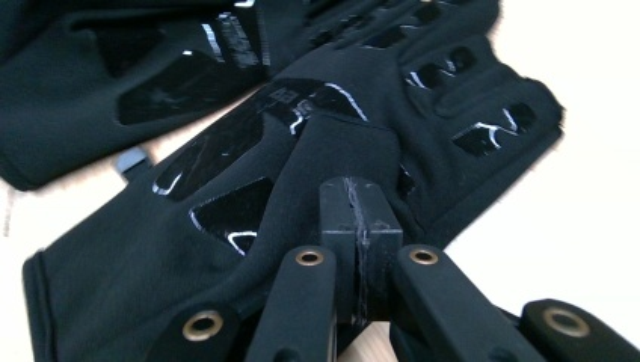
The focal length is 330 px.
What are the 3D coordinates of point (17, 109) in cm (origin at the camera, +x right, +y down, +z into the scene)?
(-14.2, -3.4, 15.3)

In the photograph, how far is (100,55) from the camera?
169 millimetres

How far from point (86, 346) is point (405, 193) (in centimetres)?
11.2

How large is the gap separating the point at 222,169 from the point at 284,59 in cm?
8.1

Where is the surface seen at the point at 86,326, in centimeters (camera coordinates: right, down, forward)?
(-6.7, 4.2, 9.4)

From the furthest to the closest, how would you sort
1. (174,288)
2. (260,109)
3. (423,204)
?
(260,109), (423,204), (174,288)

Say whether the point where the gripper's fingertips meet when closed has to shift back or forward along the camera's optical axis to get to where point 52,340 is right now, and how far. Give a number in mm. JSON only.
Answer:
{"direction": "back", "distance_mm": 19}

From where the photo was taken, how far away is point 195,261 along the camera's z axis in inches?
4.04

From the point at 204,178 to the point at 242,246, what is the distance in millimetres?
33

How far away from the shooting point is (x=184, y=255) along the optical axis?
103 mm

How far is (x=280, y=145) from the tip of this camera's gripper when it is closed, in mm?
36

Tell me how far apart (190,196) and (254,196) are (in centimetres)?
2.3

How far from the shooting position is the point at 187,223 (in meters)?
0.109

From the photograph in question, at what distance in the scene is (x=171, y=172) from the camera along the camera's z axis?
5.06 inches

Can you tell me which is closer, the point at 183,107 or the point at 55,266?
the point at 55,266

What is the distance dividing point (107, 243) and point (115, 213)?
1.4 centimetres

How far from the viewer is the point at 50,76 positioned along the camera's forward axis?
6.42 inches

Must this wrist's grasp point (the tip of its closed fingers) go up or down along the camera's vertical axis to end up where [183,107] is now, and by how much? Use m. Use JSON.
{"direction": "up", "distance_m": 0.042}

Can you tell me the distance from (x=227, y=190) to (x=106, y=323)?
0.053 metres

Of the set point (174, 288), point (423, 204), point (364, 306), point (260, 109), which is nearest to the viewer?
point (364, 306)

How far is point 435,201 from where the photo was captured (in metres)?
0.120

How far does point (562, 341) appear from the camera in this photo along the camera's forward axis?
1.93 inches

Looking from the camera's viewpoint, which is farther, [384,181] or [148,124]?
[148,124]

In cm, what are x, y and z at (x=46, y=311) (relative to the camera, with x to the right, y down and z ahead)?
(-8.1, 3.9, 9.7)

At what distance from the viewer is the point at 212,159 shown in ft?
0.426

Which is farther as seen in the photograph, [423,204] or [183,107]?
[183,107]

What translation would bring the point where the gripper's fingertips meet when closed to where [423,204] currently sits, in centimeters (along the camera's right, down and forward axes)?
(2.9, 0.2, 0.8)
